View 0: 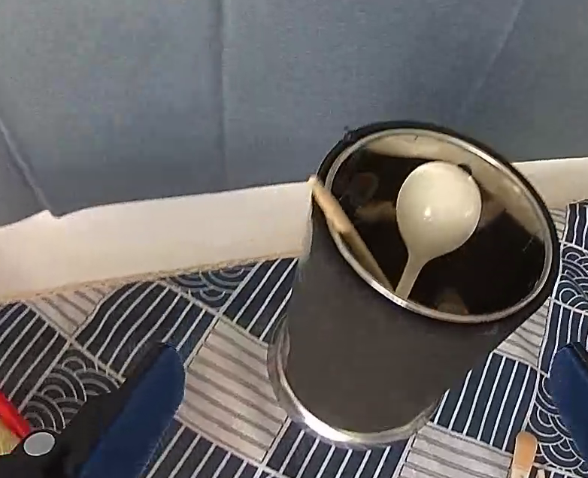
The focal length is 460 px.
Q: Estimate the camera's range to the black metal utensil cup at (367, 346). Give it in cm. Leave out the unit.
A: 17.2
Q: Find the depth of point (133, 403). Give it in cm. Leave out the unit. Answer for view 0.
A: 9.0
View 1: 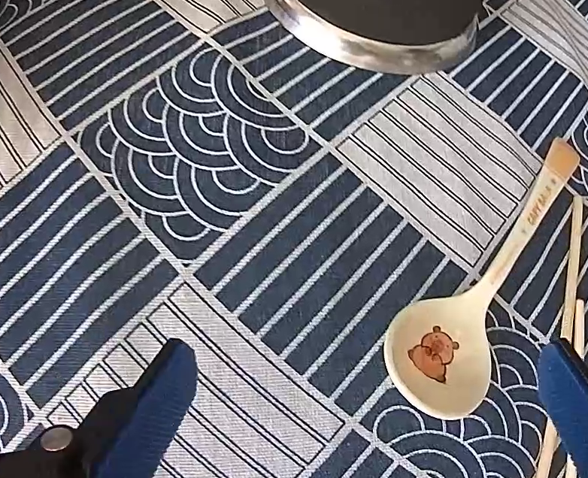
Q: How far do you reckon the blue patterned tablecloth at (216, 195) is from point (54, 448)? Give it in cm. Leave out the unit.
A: 11.2
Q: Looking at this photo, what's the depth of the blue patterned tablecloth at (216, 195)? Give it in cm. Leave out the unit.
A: 16.6
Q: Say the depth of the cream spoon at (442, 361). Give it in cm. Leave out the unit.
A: 15.5
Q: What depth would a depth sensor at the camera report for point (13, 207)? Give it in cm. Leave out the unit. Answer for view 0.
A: 31.4
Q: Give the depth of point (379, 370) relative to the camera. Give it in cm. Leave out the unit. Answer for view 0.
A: 18.4
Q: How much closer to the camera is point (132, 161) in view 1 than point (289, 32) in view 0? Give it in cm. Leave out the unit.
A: 8.9
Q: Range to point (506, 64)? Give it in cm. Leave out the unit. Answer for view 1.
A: 21.4
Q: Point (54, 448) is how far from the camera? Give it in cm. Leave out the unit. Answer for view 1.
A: 6.9
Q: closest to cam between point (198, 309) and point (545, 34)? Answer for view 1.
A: point (198, 309)
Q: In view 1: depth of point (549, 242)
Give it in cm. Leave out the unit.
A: 18.1
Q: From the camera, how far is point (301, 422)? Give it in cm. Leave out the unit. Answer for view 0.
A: 27.0
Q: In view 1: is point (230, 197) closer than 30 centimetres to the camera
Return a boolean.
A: True
